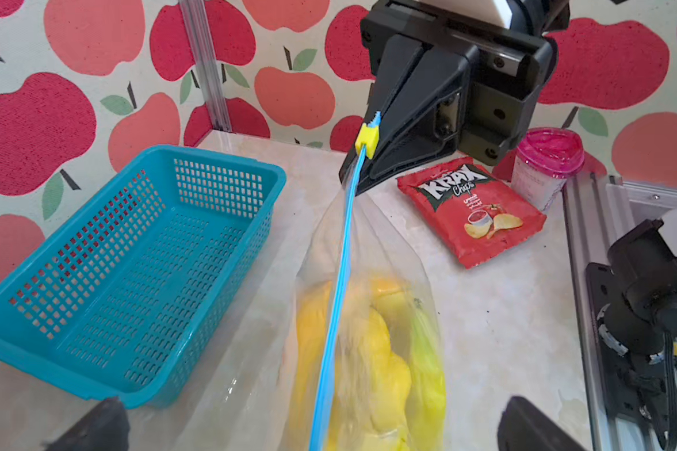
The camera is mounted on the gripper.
What is the depth gap between the gripper fingertips and the slider at pixel x=368, y=136, along the approach direction only? [mm] Digits only.
Answer: 116
Would the jaws have to travel up or down in the wrist-cam image to be aimed directly at the slider at pixel x=368, y=136?
Answer: up
does the gripper need to shift left to line up with the slider at pixel x=368, y=136
(yes/no)
Answer: No.
